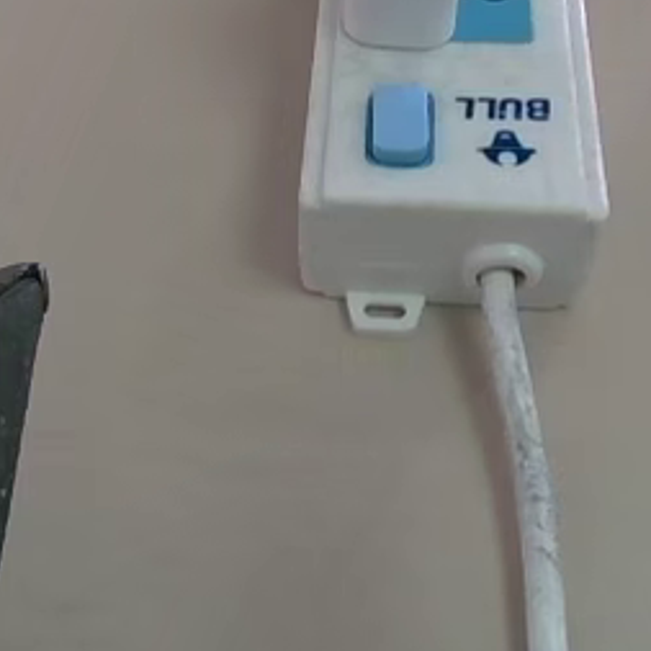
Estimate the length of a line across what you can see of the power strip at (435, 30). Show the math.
Physical size ≈ 5.3 cm
Endpoints: (317, 30), (585, 30)
Size in the image = 585 − 317 = 268 px
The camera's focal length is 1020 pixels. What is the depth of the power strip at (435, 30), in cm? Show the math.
Depth = focal length × physical size / size in the image = 1020 × 5.3 / 268 = 20.2 cm
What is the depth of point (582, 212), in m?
0.177
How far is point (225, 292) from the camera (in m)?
0.210
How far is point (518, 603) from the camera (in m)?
0.173
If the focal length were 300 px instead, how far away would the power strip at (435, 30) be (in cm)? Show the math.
Depth = focal length × physical size / size in the image = 300 × 5.3 / 268 = 5.9 cm
